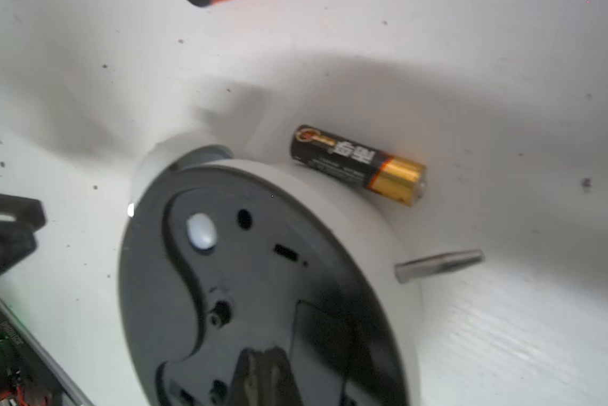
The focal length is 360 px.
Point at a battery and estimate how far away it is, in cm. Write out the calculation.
Location: (363, 166)
Endpoints: (292, 139), (423, 188)
Size in the image = √((423 − 292)² + (188 − 139)²) = 140 px
True size ≈ 5.0 cm
Depth = focal length × true size ÷ size in the image = 360 × 5.0 ÷ 140 = 12.9 cm
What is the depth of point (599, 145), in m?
0.10
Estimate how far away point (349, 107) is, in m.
0.14
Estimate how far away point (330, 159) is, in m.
0.14
